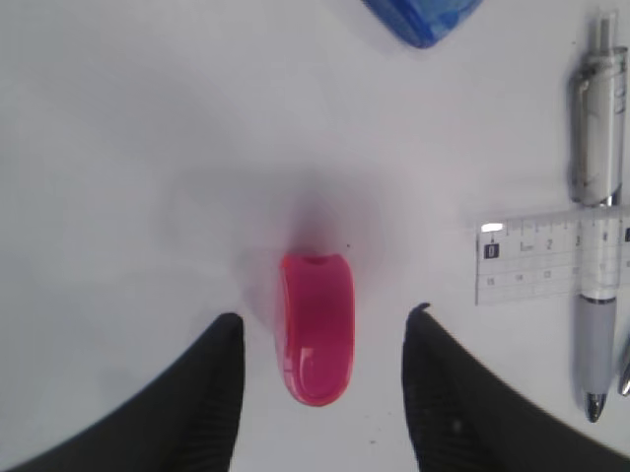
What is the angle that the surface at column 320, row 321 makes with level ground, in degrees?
34
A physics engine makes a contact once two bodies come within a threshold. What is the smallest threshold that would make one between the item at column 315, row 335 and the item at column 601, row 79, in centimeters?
8.3
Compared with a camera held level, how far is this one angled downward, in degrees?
70
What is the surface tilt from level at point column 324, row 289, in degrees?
55
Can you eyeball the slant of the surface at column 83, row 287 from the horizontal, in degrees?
0
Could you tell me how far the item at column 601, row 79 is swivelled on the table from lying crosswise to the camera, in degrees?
83
